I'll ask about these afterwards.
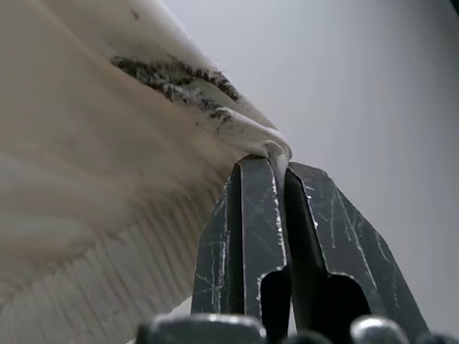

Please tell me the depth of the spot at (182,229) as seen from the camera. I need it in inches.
4.2 inches
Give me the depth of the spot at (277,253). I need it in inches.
2.5 inches
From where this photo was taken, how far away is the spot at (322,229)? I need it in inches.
2.7 inches
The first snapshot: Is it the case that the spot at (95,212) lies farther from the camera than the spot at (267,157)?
Yes
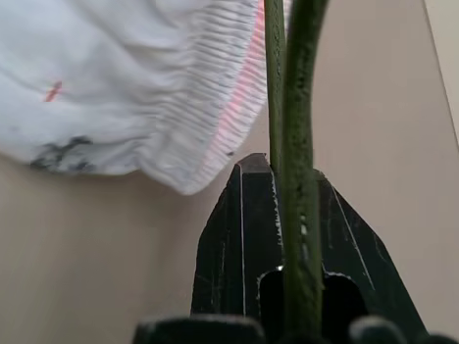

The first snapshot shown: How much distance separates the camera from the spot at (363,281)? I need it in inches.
2.4 inches
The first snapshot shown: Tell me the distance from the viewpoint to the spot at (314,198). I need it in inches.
2.9 inches
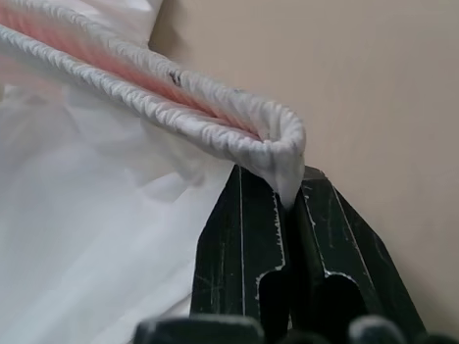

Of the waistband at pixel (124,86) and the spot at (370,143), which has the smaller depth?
The waistband at pixel (124,86)
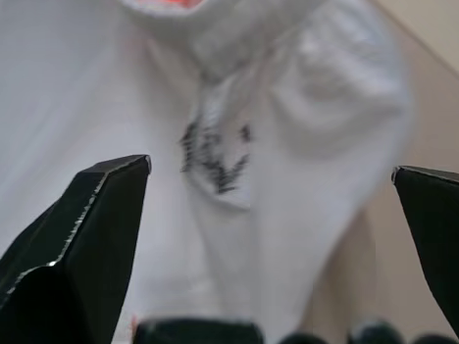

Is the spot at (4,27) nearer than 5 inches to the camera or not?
No
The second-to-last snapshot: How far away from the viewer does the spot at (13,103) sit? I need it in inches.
9.9 inches
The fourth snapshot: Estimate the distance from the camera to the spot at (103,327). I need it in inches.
2.8 inches
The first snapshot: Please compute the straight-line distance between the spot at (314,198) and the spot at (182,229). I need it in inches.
1.7 inches
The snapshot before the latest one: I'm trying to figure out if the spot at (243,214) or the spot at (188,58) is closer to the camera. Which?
The spot at (243,214)
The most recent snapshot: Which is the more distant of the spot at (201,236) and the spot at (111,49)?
The spot at (111,49)
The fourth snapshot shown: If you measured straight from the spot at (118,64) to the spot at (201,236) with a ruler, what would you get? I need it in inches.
4.8 inches
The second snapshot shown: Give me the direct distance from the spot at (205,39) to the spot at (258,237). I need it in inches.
3.6 inches
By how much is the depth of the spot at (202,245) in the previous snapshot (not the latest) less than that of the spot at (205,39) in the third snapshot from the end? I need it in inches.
2.8 inches
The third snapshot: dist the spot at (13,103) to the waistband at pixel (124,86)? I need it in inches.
8.0 inches
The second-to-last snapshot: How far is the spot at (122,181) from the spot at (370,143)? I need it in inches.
4.8 inches
